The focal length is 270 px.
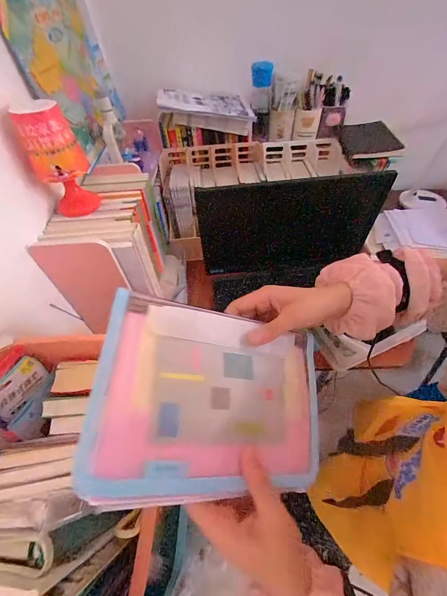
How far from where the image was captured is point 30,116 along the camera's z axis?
0.424 m

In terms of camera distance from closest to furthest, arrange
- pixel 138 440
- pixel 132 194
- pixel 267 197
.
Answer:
pixel 138 440
pixel 132 194
pixel 267 197

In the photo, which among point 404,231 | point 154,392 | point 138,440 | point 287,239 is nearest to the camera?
point 138,440

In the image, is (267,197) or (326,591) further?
(267,197)

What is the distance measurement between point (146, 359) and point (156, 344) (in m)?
0.016

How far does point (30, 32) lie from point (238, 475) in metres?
0.799

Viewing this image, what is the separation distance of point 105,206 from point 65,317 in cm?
25.6

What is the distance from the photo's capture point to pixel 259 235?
775mm

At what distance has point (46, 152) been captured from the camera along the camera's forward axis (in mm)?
467

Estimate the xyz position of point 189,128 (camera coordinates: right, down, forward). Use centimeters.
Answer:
(-10.9, -54.8, 88.0)

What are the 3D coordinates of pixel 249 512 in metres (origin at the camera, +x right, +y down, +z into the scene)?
(0.021, 0.172, 0.218)

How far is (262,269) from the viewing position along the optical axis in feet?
2.751

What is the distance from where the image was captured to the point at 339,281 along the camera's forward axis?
33.6cm

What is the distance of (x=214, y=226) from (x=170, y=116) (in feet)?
1.308

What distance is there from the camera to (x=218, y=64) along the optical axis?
0.952 metres

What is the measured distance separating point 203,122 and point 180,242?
382 mm

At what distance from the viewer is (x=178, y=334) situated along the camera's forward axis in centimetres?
26.2

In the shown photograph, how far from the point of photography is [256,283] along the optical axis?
33.96 inches

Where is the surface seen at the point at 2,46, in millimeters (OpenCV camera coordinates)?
(-371, -422, 456)

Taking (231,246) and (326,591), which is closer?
(326,591)

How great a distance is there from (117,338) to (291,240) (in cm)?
63.2

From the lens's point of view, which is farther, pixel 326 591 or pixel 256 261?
pixel 256 261

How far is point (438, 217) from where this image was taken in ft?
3.739
